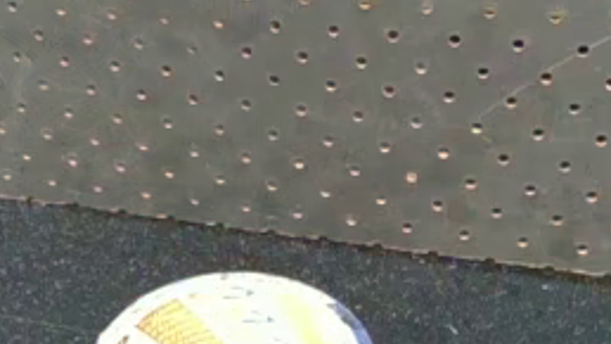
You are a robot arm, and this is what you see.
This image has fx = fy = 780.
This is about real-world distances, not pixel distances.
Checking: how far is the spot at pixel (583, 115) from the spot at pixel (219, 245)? 17.6 centimeters
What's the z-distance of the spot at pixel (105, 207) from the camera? 39.8 centimeters
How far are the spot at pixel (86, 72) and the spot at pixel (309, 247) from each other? 13.6 centimeters
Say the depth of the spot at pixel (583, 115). 32.8 centimeters
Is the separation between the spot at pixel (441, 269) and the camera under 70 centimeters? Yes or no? Yes
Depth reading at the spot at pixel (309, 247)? 37.5 centimeters
